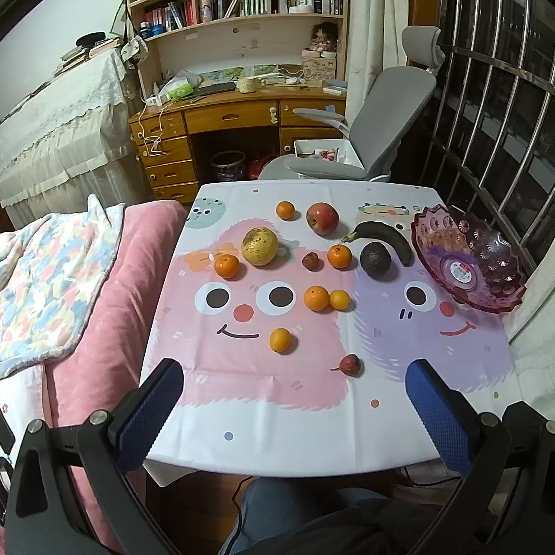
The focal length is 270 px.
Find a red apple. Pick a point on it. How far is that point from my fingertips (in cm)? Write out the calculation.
Where the fingertips would meet: pixel (291, 355), depth ≈ 13.1 cm
Red apple: pixel (323, 218), depth ≈ 50.0 cm
Ahead = object depth - fingertip depth = 50.0 - 13.1 = 36.9 cm
Right of the fingertips ≈ 6.1 cm
Down from the fingertips ≈ -16.6 cm
Total distance = sqrt(ahead^2 + right^2 + down^2) = sqrt(36.9^2 + 6.1^2 + (-16.6)^2) = 40.9 cm
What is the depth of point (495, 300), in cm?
39.9
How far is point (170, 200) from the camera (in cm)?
86.7
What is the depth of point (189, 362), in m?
0.389
